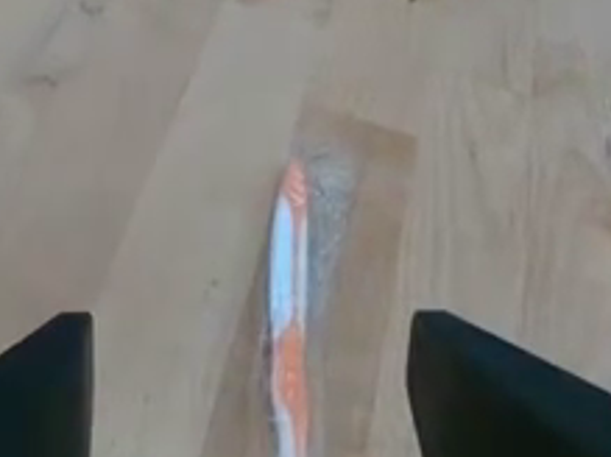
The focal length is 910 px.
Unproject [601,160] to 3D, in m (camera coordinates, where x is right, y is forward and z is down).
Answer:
(0.119, 0.392, -0.029)

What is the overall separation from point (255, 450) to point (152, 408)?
33mm

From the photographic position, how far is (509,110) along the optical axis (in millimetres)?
399

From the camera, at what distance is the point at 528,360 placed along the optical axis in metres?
0.096

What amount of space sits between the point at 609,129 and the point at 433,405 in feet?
1.083

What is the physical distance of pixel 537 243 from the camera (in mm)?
354

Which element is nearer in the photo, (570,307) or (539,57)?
(570,307)

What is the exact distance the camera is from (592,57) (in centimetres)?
43.6

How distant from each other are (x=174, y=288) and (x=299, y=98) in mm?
110

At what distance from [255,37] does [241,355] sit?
157 mm

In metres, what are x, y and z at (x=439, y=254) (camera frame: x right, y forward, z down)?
(0.047, 0.339, 0.009)

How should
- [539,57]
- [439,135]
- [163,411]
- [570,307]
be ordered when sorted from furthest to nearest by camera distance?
[539,57] > [439,135] > [570,307] > [163,411]

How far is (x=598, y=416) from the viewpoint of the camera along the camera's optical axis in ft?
0.272

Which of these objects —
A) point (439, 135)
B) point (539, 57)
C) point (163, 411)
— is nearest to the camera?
point (163, 411)

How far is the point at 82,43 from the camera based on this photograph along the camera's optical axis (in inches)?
14.21

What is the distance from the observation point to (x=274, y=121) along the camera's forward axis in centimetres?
36.0

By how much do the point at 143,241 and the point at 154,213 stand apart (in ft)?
0.044

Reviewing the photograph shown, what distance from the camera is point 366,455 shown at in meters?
0.281

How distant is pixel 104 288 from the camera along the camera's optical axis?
0.293m

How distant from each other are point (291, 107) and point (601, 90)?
5.77 inches

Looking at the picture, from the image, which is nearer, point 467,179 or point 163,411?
point 163,411

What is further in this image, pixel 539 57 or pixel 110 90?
pixel 539 57

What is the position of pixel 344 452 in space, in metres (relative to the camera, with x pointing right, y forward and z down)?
(0.010, 0.280, 0.067)
